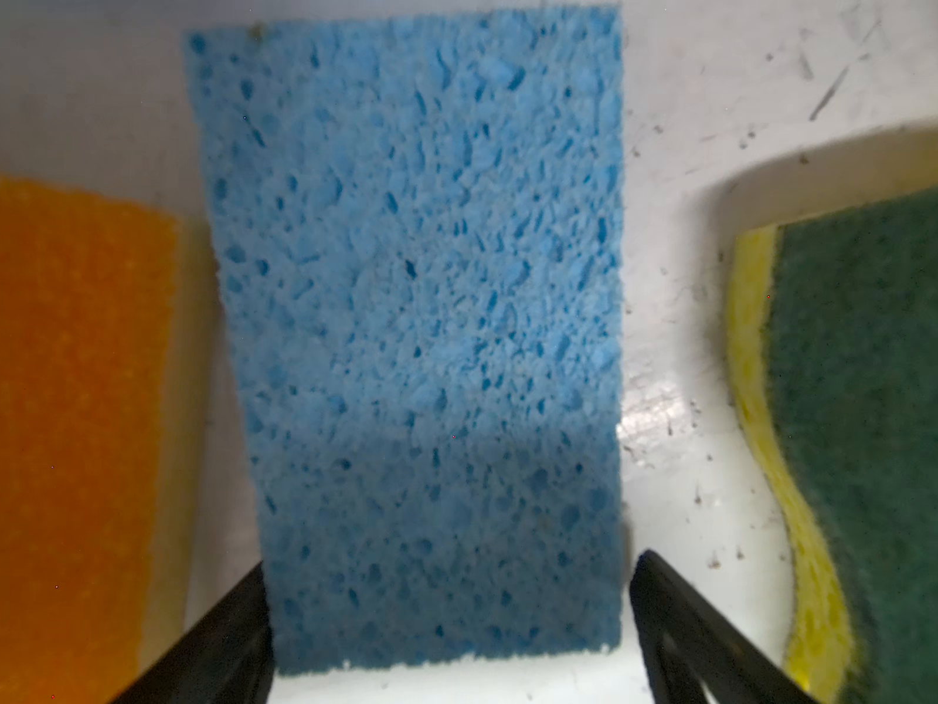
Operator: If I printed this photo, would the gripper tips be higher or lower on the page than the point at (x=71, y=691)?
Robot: higher
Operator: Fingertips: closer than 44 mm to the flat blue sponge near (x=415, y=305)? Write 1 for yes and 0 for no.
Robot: 0
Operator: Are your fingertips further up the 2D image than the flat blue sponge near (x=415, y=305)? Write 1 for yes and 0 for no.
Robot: 0
